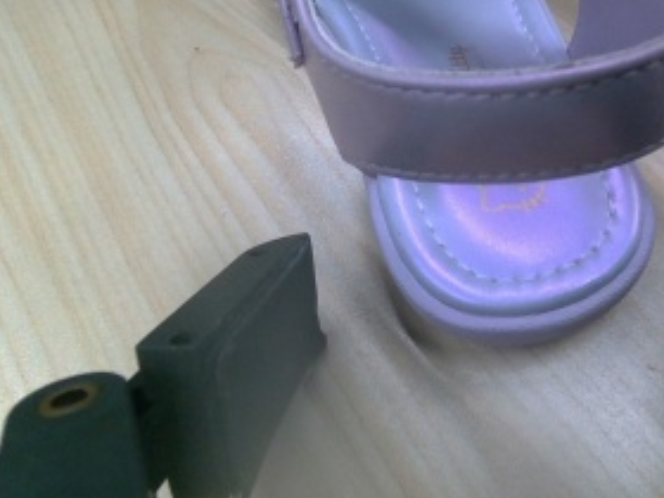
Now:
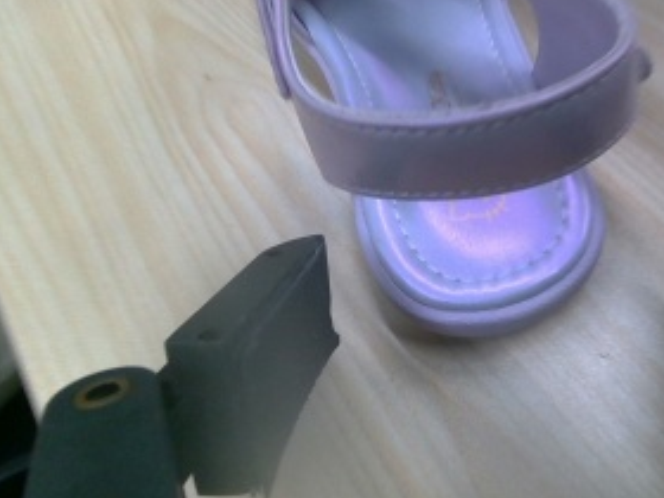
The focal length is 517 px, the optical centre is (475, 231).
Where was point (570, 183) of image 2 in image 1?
[616, 173]
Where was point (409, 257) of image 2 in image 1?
[434, 252]
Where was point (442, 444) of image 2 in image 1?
[472, 469]
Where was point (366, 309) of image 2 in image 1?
[381, 312]
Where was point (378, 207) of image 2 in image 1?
[397, 195]
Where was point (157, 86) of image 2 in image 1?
[140, 58]
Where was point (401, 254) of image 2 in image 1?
[426, 250]
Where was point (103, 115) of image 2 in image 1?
[76, 88]
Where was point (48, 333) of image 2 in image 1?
[6, 336]
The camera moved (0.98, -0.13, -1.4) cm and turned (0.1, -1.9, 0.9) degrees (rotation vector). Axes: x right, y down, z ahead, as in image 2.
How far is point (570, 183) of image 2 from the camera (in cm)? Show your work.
In image 1: (616, 173)
Lens distortion: small
Corrected for the turn = (616, 173) rotated by (-0.1, 1.9, -0.9) degrees = (634, 171)
Shift in x = 634 - 570 = 64 px
Pixels from centre = 634 - 475 = 159 px
Depth = (focal length · move right - pixels from centre · move ahead) / shift = (517 · 0.98 - 159 · (-1.4)) / 64 = (506.66 - (-222.6)) / 64 = 729.26 / 64 = 11.4 cm
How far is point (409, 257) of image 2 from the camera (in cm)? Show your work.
In image 1: (434, 252)
Lens distortion: small
Corrected for the turn = (434, 252) rotated by (-0.1, 1.9, -0.9) degrees = (452, 253)
Shift in x = 452 - 409 = 43 px
Pixels from centre = 452 - 475 = -23 px
Depth = (focal length · move right - pixels from centre · move ahead) / shift = (517 · 0.98 - (-23) · (-1.4)) / 43 = (506.66 - 32.2) / 43 = 474.46 / 43 = 11.0 cm
